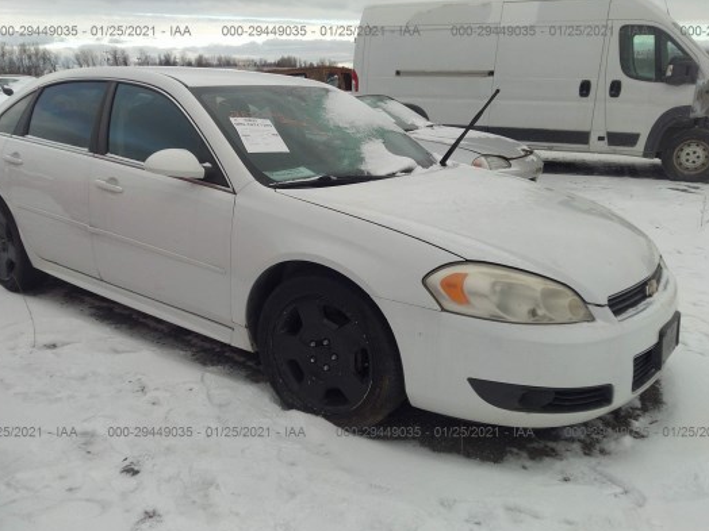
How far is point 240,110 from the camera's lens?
3158mm

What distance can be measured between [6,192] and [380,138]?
2434 mm

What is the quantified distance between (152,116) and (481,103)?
7.67 metres

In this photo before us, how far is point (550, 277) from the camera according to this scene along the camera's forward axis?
2.38 m

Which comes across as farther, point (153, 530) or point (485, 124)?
point (485, 124)

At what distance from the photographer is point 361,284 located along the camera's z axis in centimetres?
246

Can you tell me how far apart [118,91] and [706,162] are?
8.61 m

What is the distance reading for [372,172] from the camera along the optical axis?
316cm

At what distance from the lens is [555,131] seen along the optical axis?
9.82m

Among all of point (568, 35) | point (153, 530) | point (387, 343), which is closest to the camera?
point (153, 530)

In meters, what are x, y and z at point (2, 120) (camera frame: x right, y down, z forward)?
(-2.39, -0.98, 4.15)

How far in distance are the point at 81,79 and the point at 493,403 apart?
3033 mm

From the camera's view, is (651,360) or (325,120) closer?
(651,360)

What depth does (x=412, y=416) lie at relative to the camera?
2.84m

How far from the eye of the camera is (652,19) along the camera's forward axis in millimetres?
9007

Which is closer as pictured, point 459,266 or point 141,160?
point 459,266

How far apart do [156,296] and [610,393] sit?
2192mm

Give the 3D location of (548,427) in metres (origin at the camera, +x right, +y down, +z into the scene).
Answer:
(0.78, 0.65, 2.55)

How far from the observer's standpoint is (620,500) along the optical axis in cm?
232

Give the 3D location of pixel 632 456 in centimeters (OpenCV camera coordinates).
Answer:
(113, 78, 260)

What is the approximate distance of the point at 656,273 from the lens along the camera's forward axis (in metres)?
2.89

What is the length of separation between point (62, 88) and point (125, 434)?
7.80 ft

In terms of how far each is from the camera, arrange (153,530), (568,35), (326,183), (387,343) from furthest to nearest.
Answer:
(568,35) → (326,183) → (387,343) → (153,530)
